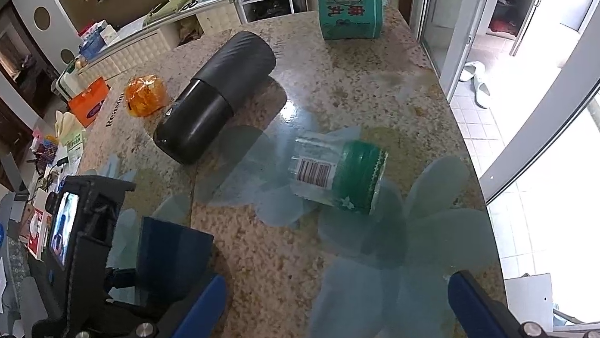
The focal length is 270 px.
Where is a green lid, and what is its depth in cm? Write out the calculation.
Position in the image: (361, 165)
Edge pixels: (347, 210), (368, 143)
Size in the image = √((368 - 347)² + (210 - 143)²) = 70 px
Real size ≈ 5.9 cm
Depth = focal length × real size / size in the image = 270 × 5.9 / 70 = 22.8 cm
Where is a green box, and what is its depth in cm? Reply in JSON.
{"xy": [349, 2], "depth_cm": 29.5}
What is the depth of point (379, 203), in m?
0.264
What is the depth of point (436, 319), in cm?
21.7
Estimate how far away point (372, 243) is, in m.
0.249
